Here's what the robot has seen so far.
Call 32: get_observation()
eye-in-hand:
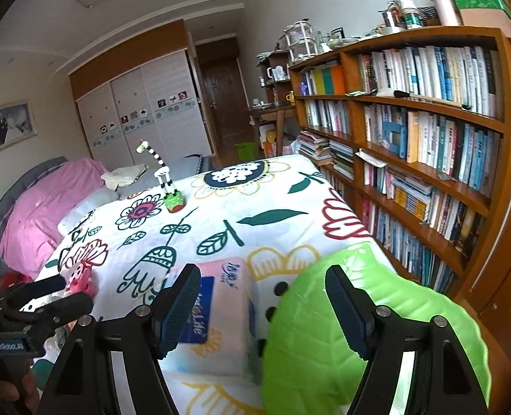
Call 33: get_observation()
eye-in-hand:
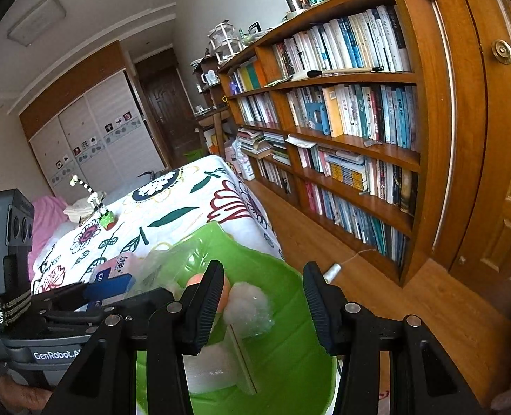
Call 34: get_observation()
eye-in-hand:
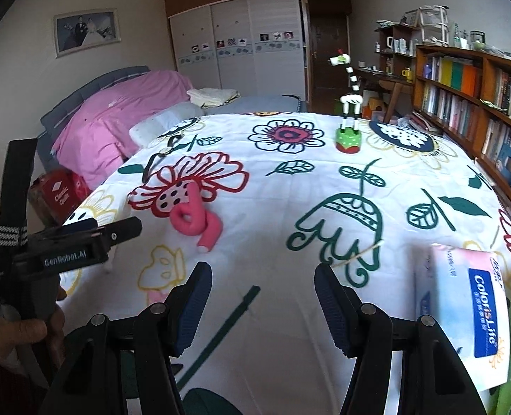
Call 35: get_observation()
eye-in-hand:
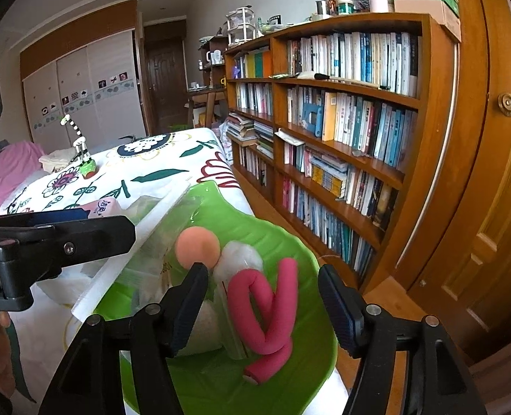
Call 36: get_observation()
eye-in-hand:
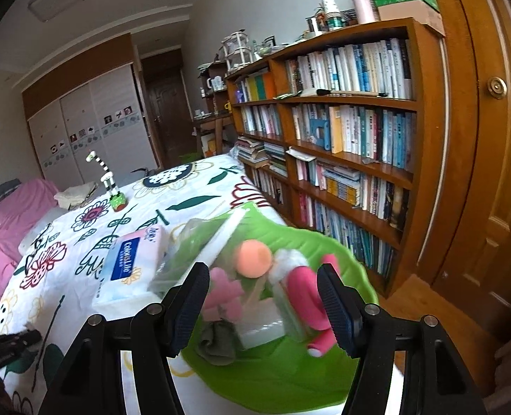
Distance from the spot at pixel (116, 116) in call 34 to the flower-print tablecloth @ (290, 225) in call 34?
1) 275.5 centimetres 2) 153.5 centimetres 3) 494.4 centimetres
2

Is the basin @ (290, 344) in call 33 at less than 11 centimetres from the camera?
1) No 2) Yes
1

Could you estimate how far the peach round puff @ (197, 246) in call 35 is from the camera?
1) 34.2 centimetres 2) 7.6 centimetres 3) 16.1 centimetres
3

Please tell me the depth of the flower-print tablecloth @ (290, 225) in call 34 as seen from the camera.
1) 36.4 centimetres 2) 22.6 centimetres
2

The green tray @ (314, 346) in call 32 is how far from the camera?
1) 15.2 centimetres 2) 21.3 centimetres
1

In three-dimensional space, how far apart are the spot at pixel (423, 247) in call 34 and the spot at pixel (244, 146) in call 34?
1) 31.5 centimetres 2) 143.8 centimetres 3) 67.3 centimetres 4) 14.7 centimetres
1

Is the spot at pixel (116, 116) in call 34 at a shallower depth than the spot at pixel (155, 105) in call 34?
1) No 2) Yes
2

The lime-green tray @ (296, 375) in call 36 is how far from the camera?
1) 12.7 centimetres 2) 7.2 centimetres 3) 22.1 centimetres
1

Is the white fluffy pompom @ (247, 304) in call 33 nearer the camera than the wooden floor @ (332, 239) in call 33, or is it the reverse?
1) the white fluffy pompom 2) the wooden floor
1

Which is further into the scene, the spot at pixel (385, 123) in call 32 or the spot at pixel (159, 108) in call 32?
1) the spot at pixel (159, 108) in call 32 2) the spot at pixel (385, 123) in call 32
1

